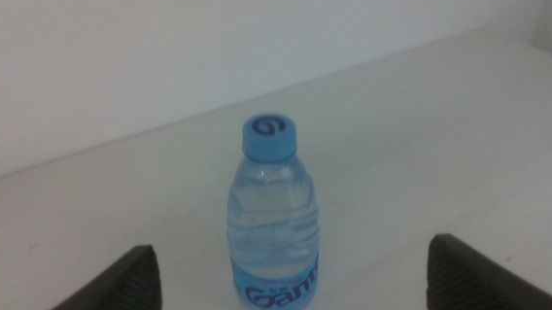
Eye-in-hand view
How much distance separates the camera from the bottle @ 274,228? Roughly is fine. 27 cm
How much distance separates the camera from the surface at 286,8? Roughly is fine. 52 cm
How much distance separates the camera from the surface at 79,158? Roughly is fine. 52 cm
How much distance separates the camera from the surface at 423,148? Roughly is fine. 51 cm
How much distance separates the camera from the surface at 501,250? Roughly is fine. 39 cm
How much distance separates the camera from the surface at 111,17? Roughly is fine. 44 cm
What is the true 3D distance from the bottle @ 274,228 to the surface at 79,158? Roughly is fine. 34 cm
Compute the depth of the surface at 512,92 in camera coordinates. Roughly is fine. 59 cm
